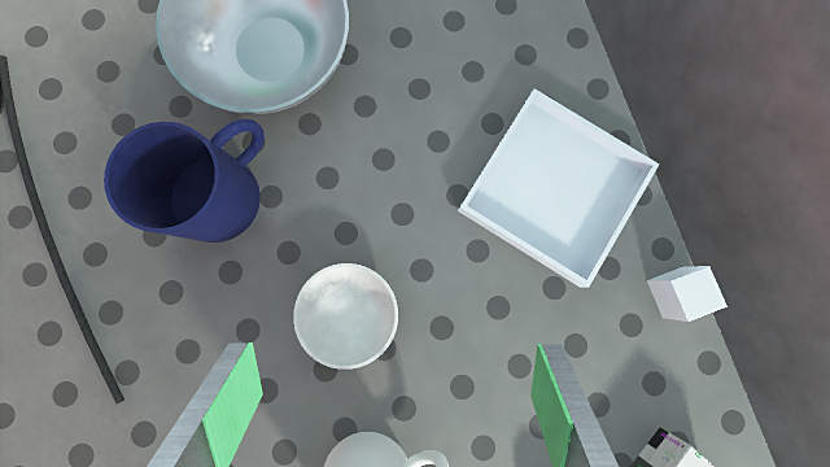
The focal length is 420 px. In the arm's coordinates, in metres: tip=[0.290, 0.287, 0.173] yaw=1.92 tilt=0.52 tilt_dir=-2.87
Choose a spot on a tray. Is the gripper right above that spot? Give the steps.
Tray: at (559, 188)
Where the gripper would land: (401, 311)
Gap right in the image ~ 0.152 m
Gap up in the image ~ 0.117 m
Image right, in the arm's axes = (cos(yaw), sin(yaw)) = (cos(1.92), sin(1.92)) = (-0.342, 0.940)
Image up, in the arm's axes = (-sin(yaw), cos(yaw)) = (-0.940, -0.342)
Move = gap right * image right + gap up * image up = 0.152 * (-0.342, 0.940) + 0.117 * (-0.940, -0.342) = (-0.162, 0.103) m
Goal = tip + move = (0.290, 0.287) + (-0.162, 0.103) = (0.128, 0.390) m
Length of the move = sqrt((-0.162)**2 + 0.103**2) = 0.192 m
Lined up (within 0.02 m)? 0.192 >= 0.02, so no
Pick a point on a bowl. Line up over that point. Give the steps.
Bowl: at (345, 315)
Where the gripper would land: (401, 311)
Gap right in the image ~ -0.051 m
Gap up in the image ~ -0.004 m
Image right, in the arm's axes = (cos(yaw), sin(yaw)) = (cos(1.92), sin(1.92)) = (-0.342, 0.940)
Image up, in the arm's axes = (-sin(yaw), cos(yaw)) = (-0.940, -0.342)
Move = gap right * image right + gap up * image up = -0.051 * (-0.342, 0.940) + (-0.004) * (-0.940, -0.342) = (0.021, -0.047) m
Goal = tip + move = (0.290, 0.287) + (0.021, -0.047) = (0.311, 0.240) m
Length of the move = sqrt(0.021**2 + (-0.047)**2) = 0.051 m
Lined up before moving (within 0.02 m)? 0.051 >= 0.02, so no
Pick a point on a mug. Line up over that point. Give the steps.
Mug: at (180, 180)
Where the gripper would land: (401, 311)
Gap right in the image ~ -0.209 m
Gap up in the image ~ 0.123 m
Image right, in the arm's axes = (cos(yaw), sin(yaw)) = (cos(1.92), sin(1.92)) = (-0.342, 0.940)
Image up, in the arm's axes = (-sin(yaw), cos(yaw)) = (-0.940, -0.342)
Move = gap right * image right + gap up * image up = -0.209 * (-0.342, 0.940) + 0.123 * (-0.940, -0.342) = (-0.044, -0.239) m
Goal = tip + move = (0.290, 0.287) + (-0.044, -0.239) = (0.246, 0.048) m
Length of the move = sqrt((-0.044)**2 + (-0.239)**2) = 0.243 m
Lined up before moving (within 0.02 m)? 0.243 >= 0.02, so no
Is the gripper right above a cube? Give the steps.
Cube: at (686, 293)
Where the gripper would land: (401, 311)
Gap right in the image ~ 0.247 m
Gap up in the image ~ 0.018 m
Image right, in the arm's axes = (cos(yaw), sin(yaw)) = (cos(1.92), sin(1.92)) = (-0.342, 0.940)
Image up, in the arm's axes = (-sin(yaw), cos(yaw)) = (-0.940, -0.342)
Move = gap right * image right + gap up * image up = 0.247 * (-0.342, 0.940) + 0.018 * (-0.940, -0.342) = (-0.101, 0.226) m
Goal = tip + move = (0.290, 0.287) + (-0.101, 0.226) = (0.189, 0.513) m
Length of the move = sqrt((-0.101)**2 + 0.226**2) = 0.248 m
Lined up (within 0.02 m)? 0.248 >= 0.02, so no
